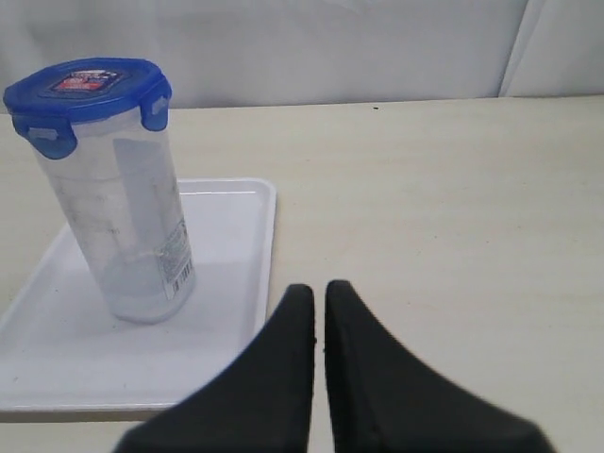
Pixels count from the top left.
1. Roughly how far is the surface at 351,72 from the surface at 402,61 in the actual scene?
70 millimeters
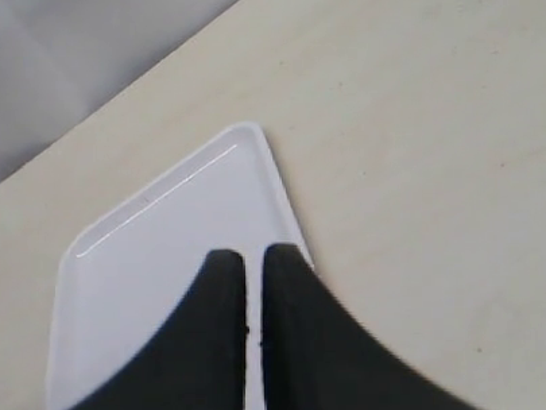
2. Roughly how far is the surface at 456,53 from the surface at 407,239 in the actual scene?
136 millimeters
